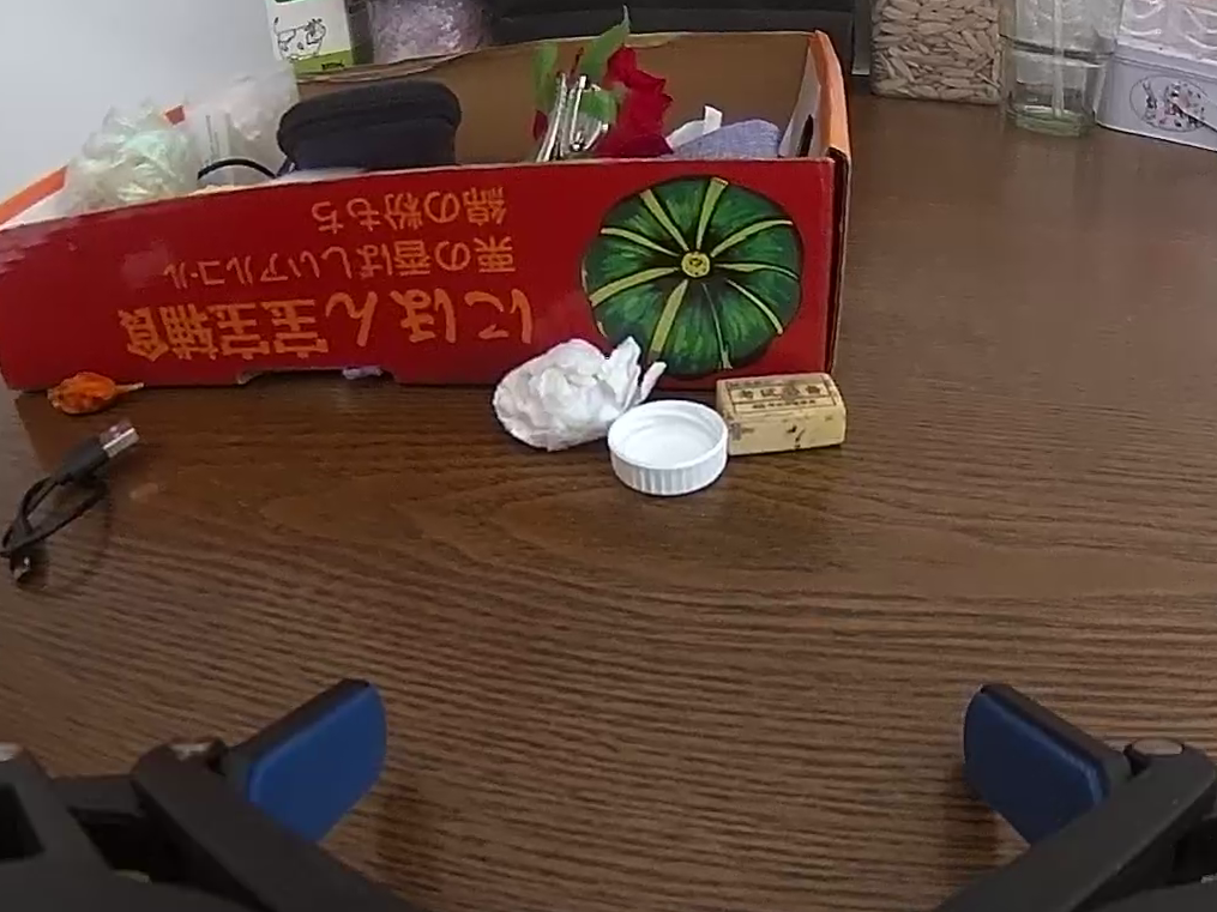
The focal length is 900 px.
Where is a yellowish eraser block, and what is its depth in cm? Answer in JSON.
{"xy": [766, 410], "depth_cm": 23.0}
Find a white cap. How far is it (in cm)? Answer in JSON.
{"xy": [666, 448], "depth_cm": 22.3}
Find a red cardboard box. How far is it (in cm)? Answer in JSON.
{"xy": [459, 270], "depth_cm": 24.3}
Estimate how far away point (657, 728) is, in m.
0.166
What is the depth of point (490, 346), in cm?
25.9
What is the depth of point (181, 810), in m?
0.070
